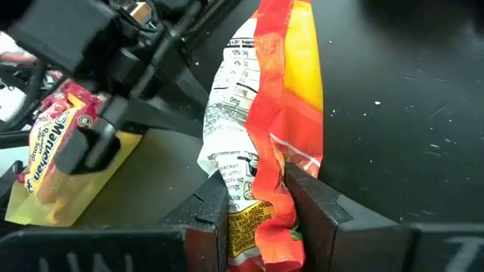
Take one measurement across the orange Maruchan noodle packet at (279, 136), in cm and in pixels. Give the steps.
Real size: about 5.1 cm
Endpoints: (203, 136), (322, 136)
Size in the image = 322 - 203 = 119 px
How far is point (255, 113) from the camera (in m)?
0.091
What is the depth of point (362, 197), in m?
0.144
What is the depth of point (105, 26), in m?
0.146
